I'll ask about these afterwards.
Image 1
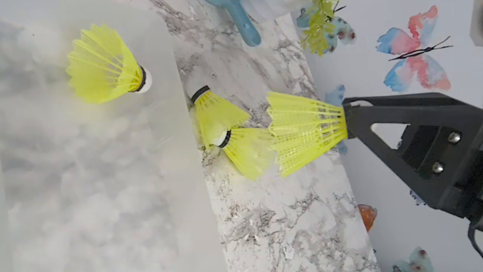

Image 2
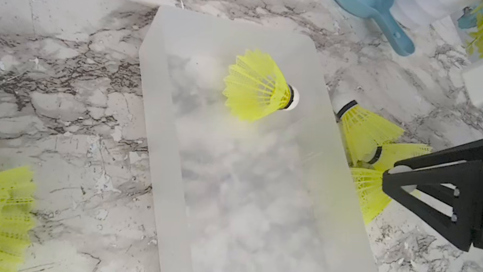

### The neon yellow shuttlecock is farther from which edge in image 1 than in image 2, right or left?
right

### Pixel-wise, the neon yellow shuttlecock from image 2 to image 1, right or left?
left

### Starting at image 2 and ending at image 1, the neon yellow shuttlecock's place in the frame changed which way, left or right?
left

